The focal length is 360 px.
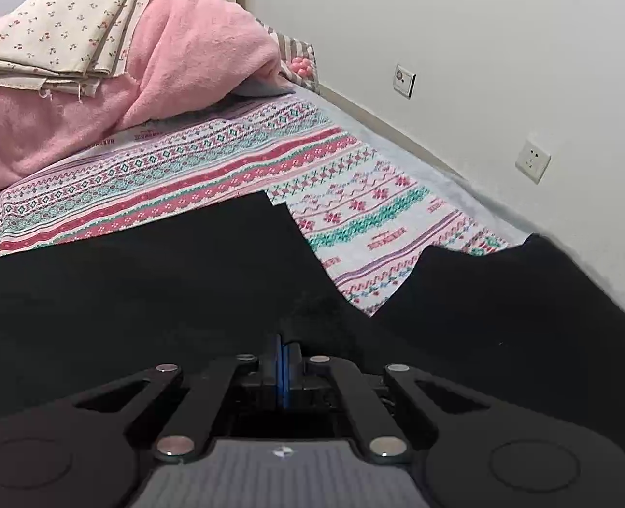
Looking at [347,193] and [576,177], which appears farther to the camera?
[576,177]

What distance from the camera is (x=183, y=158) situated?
1.177ft

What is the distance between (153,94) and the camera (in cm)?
37.0

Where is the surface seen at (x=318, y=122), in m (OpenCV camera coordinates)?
(0.009, -0.155, 0.410)

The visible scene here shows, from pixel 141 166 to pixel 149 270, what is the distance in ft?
0.511

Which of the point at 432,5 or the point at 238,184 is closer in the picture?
the point at 238,184

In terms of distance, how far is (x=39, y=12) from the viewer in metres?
0.290

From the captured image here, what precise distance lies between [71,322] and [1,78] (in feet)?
1.042

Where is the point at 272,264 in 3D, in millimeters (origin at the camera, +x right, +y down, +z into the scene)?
(-29, 8, 261)

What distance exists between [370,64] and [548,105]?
611 millimetres

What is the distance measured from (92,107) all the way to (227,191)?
8.37 inches

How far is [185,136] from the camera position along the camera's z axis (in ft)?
1.281

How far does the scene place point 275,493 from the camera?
0.150ft

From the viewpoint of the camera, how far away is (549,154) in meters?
0.699

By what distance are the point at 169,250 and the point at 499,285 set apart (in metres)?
0.229

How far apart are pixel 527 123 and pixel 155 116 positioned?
787 millimetres

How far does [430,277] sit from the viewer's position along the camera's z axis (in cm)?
20.6

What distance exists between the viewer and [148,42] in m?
0.367

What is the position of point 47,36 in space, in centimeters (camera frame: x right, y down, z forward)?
(-31.4, -27.0, 29.5)

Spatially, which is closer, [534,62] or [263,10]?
[534,62]

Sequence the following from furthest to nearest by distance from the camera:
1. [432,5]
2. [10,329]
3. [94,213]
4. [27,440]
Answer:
[432,5] → [94,213] → [10,329] → [27,440]

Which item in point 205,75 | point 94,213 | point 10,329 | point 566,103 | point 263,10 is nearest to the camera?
point 10,329

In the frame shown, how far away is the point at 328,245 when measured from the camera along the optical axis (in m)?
0.281
